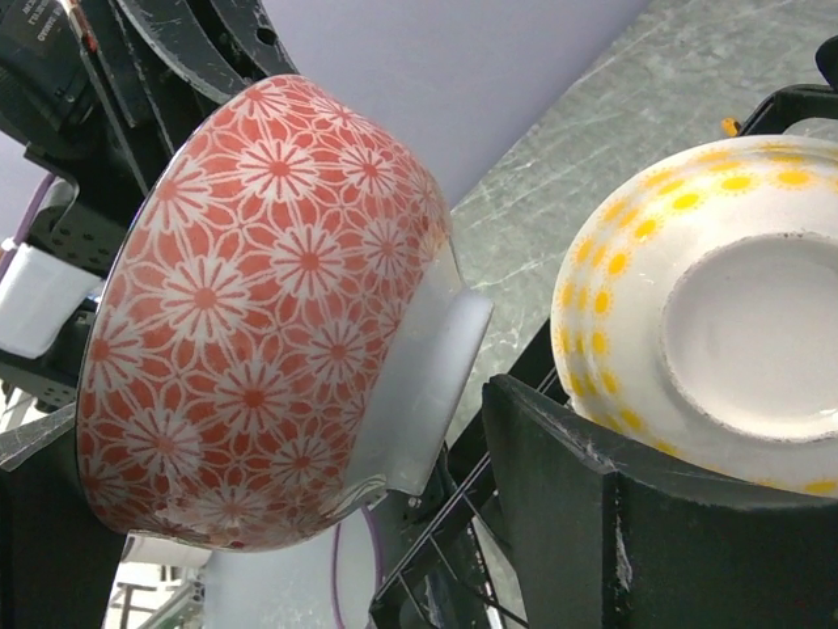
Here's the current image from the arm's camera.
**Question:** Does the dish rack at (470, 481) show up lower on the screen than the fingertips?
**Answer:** Yes.

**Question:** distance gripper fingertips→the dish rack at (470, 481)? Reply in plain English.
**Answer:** About 11.6 cm straight-line.

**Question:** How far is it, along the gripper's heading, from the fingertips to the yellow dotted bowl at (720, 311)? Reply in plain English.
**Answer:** Roughly 1.3 cm ahead of the tips.

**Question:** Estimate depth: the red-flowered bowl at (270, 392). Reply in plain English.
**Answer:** It's roughly 9.6 cm from the lens.

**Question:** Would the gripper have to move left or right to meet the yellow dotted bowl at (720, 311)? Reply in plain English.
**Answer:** Hmm, right.

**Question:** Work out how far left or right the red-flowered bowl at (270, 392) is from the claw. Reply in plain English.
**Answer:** It's 0.7 cm left.

